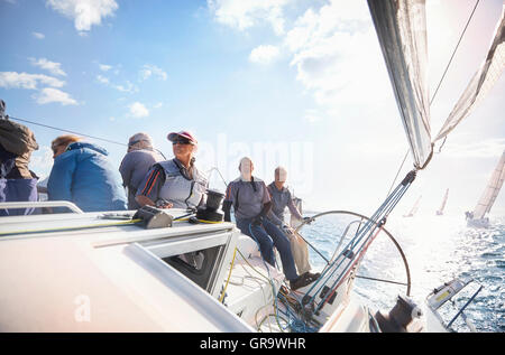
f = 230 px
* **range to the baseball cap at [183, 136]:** 1.958 meters.
